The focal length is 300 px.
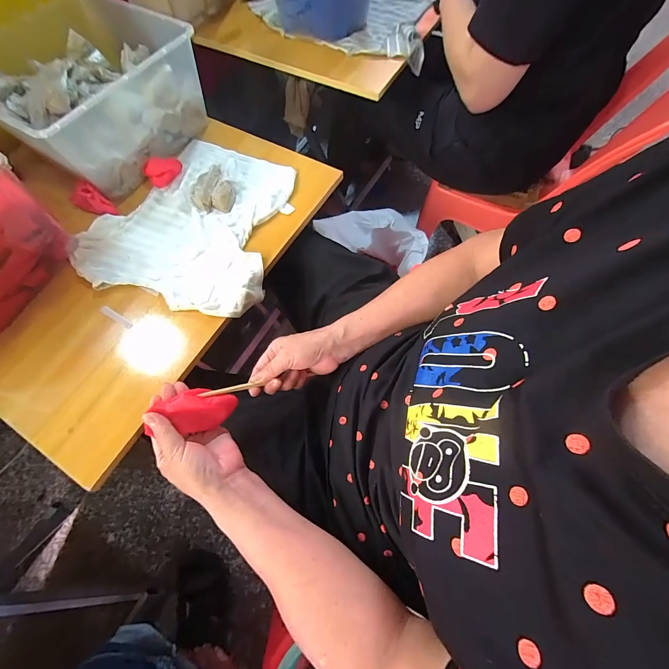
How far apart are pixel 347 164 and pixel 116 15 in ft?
2.084

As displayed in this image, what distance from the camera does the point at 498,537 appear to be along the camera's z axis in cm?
16.7

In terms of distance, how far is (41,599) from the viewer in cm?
53.3

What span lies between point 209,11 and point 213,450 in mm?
881

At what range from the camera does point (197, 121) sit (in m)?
0.556

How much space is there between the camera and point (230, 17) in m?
0.665

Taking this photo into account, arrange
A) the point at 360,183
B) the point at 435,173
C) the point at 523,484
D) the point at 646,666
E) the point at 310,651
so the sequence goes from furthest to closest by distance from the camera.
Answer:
the point at 360,183 → the point at 435,173 → the point at 310,651 → the point at 523,484 → the point at 646,666

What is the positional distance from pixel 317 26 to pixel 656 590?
36.57 inches

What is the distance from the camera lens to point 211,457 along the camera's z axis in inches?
13.13

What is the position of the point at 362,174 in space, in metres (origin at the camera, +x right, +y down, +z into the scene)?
(0.101, -0.573, 1.077)

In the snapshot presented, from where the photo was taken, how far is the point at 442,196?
2.509 feet

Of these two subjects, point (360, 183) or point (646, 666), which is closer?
point (646, 666)

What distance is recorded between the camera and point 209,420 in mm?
356

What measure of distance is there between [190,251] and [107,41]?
523mm

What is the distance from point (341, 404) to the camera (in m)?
0.363

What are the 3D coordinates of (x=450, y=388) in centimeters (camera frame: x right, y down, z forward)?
(9.0, 4.2, 23.4)

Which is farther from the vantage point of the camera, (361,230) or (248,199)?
(361,230)

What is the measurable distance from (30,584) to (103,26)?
49.37 inches

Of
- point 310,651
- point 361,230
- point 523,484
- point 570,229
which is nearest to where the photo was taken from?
point 523,484

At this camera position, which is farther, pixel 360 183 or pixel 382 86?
pixel 360 183

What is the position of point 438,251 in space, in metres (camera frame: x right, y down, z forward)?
(0.378, -0.300, 1.091)

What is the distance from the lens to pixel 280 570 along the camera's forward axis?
28.4cm

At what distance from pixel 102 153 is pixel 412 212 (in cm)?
94.4
